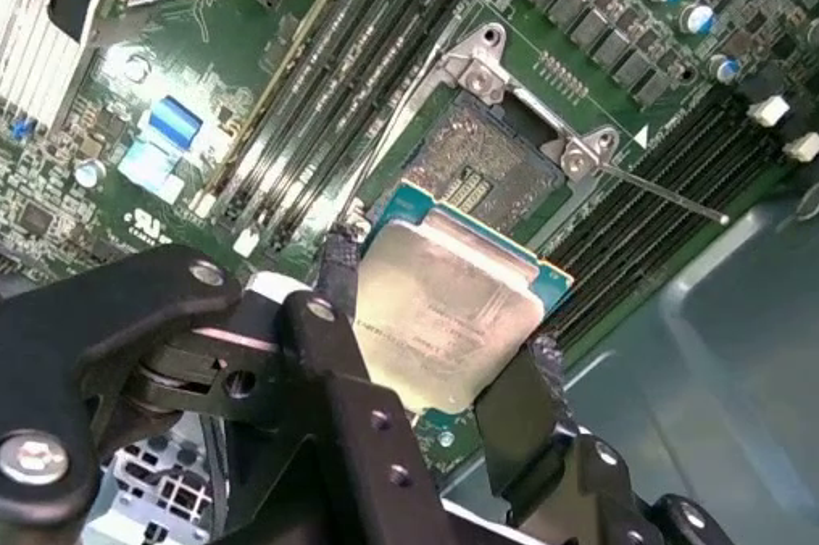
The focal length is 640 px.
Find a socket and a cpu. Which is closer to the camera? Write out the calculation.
Socket: at (489, 144), depth ≈ 23.3 cm
Cpu: at (448, 312), depth ≈ 14.3 cm
Compare the depths: 14.3 < 23.3
Answer: cpu
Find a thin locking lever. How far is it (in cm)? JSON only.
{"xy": [658, 189], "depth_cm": 23.9}
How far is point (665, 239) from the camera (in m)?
0.251
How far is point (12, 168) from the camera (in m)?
0.247
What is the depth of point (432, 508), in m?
0.076
